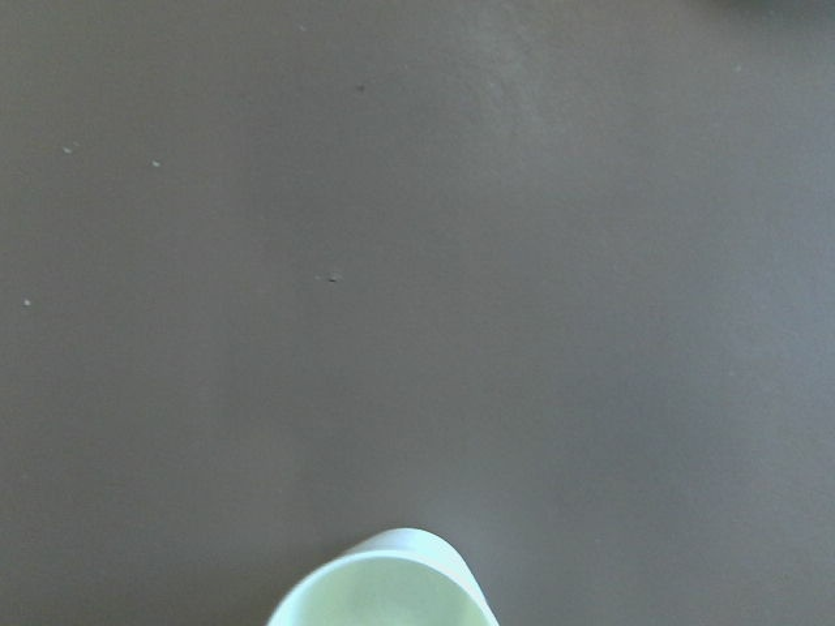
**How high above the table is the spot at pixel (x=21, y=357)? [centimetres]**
It's 0.0cm up.

